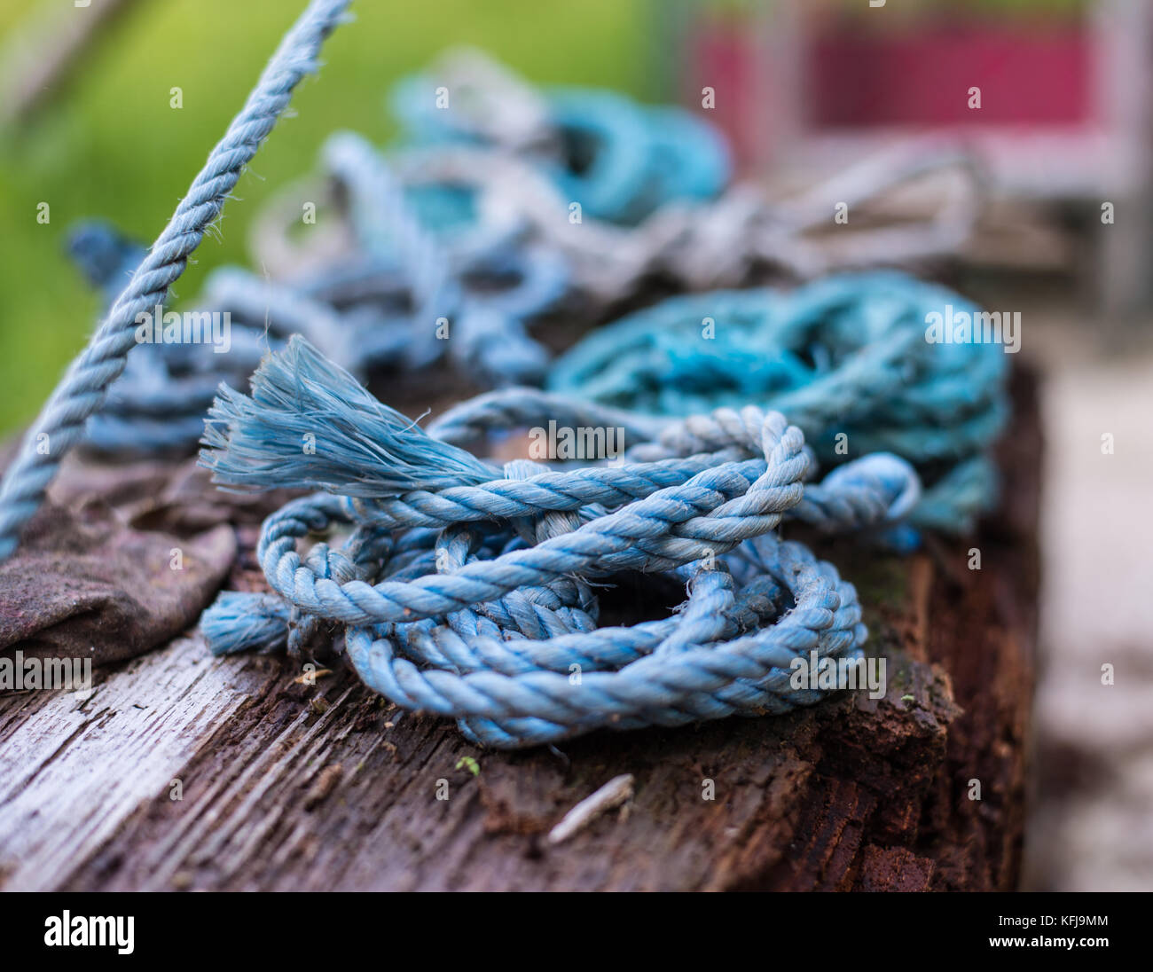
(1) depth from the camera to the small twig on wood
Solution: approx. 54.8 cm
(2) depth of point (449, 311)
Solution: approx. 89.5 cm
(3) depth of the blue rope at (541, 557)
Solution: approx. 56.6 cm
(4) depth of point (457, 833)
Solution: approx. 55.0 cm
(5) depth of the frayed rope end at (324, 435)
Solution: approx. 58.6 cm
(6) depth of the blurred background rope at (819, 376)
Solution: approx. 74.9 cm
